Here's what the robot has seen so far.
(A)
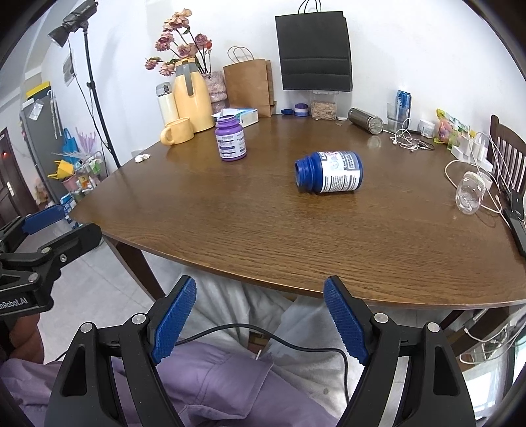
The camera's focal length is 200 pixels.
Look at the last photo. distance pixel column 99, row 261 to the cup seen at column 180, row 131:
137.2 centimetres
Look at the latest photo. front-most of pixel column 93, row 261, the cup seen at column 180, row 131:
The cup seen at column 180, row 131
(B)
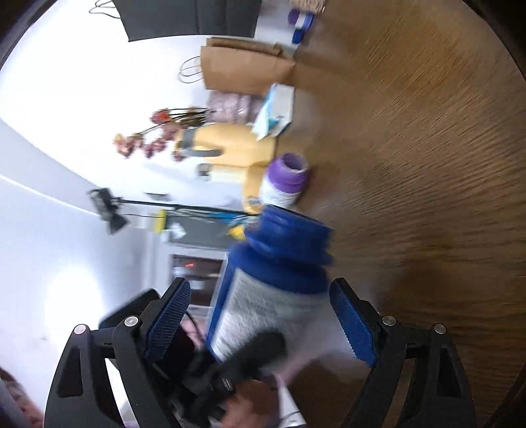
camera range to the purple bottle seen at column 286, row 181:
28.0 centimetres
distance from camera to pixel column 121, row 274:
258.2 centimetres
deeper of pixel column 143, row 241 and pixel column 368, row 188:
Pixel column 143, row 241
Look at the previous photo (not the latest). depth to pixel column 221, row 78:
70.6 centimetres
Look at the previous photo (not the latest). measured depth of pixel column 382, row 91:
56.5 centimetres
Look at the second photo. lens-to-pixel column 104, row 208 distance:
98.9 centimetres
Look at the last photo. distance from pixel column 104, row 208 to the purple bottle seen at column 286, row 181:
123.6 centimetres
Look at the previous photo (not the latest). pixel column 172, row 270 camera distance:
110.4 centimetres
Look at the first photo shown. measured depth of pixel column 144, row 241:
26.9 centimetres
